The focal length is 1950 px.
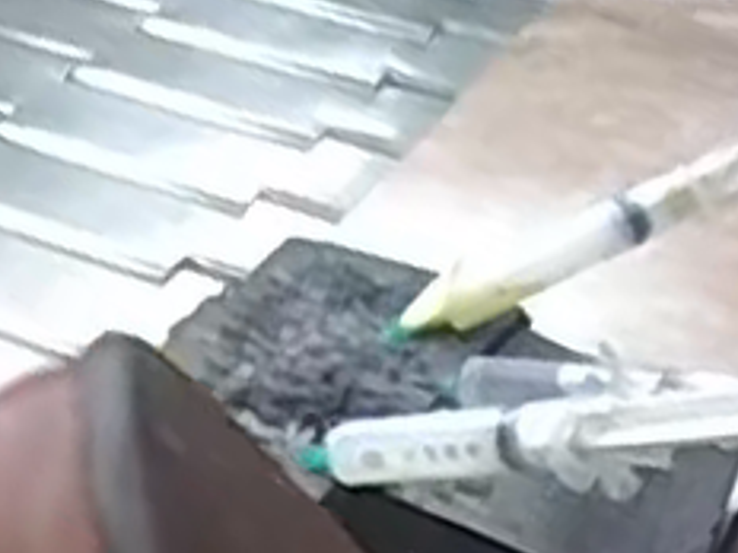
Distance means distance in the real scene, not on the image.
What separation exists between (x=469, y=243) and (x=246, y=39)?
265 millimetres

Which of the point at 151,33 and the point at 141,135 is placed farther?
the point at 151,33

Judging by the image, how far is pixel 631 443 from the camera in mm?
452

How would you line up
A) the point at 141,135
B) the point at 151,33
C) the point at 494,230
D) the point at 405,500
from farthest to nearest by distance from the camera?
the point at 151,33, the point at 141,135, the point at 494,230, the point at 405,500

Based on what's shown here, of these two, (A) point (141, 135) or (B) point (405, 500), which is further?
(A) point (141, 135)

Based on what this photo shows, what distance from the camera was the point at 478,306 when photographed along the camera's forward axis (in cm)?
58.4

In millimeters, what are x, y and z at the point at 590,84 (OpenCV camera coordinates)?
(87, -76, 796)

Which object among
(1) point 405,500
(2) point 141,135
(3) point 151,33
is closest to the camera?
(1) point 405,500

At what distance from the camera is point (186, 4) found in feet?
3.224

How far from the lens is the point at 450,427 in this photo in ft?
1.620

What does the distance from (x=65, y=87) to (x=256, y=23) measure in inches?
4.63

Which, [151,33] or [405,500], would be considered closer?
[405,500]

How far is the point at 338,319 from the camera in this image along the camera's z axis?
1.935 feet

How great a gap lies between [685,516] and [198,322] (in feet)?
0.493

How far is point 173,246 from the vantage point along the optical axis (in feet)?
2.568

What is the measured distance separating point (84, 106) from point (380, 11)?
0.185 m

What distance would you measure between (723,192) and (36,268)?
293mm

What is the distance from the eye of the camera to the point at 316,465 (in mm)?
525

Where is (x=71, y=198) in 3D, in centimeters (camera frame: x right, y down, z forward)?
(-12.5, -3.3, 81.5)

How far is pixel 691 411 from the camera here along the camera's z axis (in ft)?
1.469

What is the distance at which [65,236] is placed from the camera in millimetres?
786

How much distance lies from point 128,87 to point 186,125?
0.138ft

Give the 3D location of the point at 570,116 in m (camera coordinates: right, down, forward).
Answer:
(0.078, -0.062, 0.775)
